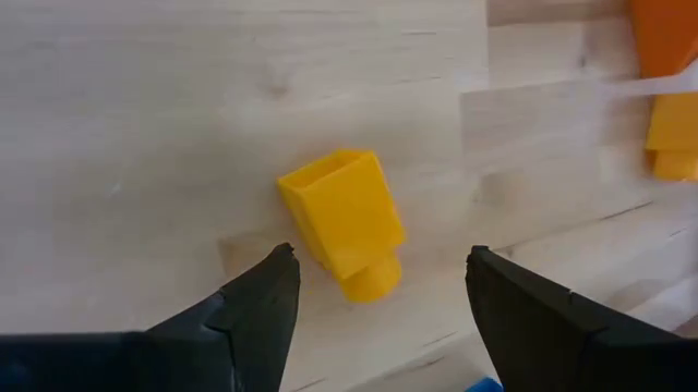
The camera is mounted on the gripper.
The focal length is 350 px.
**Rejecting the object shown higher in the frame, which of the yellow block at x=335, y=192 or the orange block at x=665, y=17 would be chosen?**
the yellow block

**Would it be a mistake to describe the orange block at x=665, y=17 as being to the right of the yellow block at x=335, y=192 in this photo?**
no

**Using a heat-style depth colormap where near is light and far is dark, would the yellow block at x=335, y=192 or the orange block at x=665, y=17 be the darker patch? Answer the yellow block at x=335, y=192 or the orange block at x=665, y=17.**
the orange block

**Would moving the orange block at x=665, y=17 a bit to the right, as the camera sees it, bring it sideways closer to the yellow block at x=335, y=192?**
no

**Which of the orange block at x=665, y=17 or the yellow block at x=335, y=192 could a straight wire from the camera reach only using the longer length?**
the orange block

